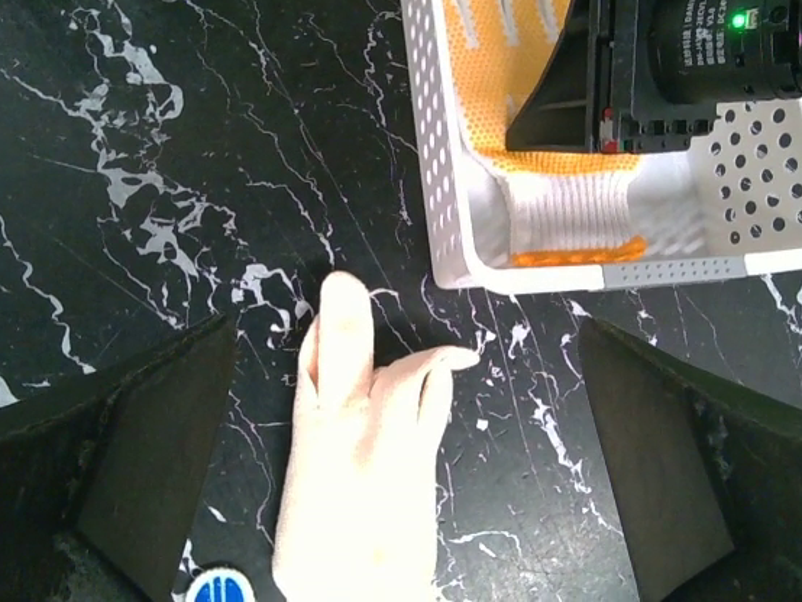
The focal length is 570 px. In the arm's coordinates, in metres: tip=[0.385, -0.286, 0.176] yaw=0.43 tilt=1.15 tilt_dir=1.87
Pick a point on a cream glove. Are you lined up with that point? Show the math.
Cream glove: at (356, 518)
Where the gripper would land if lowered straight down: (333, 368)
Offset right in the image ≈ 0.013 m
Offset up in the image ≈ -0.070 m
Image right, in the arm's axes = (cos(yaw), sin(yaw)) = (cos(0.43), sin(0.43)) = (0.909, 0.417)
Image up, in the arm's axes = (-sin(yaw), cos(yaw)) = (-0.417, 0.909)
Move = offset right * image right + offset up * image up = 0.013 * (0.909, 0.417) + (-0.070) * (-0.417, 0.909) = (0.041, -0.058) m
New position = tip + move = (0.385, -0.286) + (0.041, -0.058) = (0.426, -0.344) m
Distance to move = sqrt(0.041^2 + (-0.058)^2) = 0.071 m
Lined up (within 0.02 m)? 0.071 >= 0.02, so no
